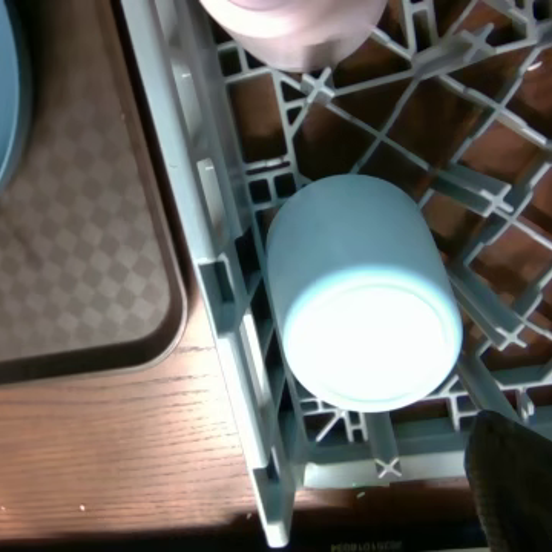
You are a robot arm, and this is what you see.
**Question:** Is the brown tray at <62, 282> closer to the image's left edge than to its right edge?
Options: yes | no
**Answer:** yes

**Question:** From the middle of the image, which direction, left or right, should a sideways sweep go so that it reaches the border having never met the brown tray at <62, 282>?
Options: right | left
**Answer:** right

